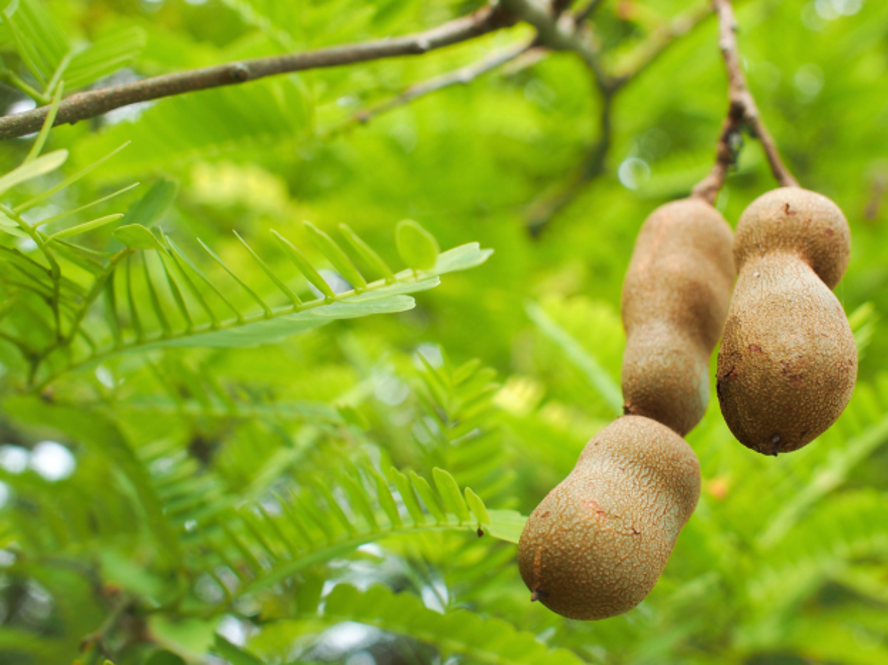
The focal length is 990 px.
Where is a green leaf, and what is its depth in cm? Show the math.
Position in the image: (304, 313)
Edge pixels: (76, 365), (489, 254)
Size in the image = sqrt((489 - 76)^2 + (365 - 254)^2) = 428 px
Physical size: about 8.5 cm
Distance = focal length * physical size / size in the image = 990 * 8.5 / 428 = 19.7 cm
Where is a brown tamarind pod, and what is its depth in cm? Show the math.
Position in the image: (786, 322)
Edge pixels: (774, 453), (797, 188)
Size in the image = sqrt((797 - 774)^2 + (453 - 188)^2) = 266 px
Physical size: about 4.7 cm
Distance = focal length * physical size / size in the image = 990 * 4.7 / 266 = 17.5 cm
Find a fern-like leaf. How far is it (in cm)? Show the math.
Position in the image: (341, 521)
Edge pixels: (201, 547), (518, 516)
Size in the image = sqrt((518 - 201)^2 + (547 - 516)^2) = 319 px
Physical size: about 7.3 cm
Distance = focal length * physical size / size in the image = 990 * 7.3 / 319 = 22.7 cm
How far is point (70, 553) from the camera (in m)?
0.291
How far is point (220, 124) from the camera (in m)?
0.286
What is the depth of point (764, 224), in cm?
19.8
